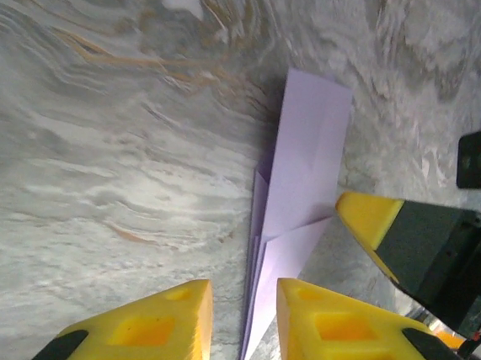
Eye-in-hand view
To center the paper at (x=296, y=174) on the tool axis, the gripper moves 3.6 cm right and 2.5 cm down.
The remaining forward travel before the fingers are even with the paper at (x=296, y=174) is 13.2 cm.
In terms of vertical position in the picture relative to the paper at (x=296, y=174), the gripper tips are further down.
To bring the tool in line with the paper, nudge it right.
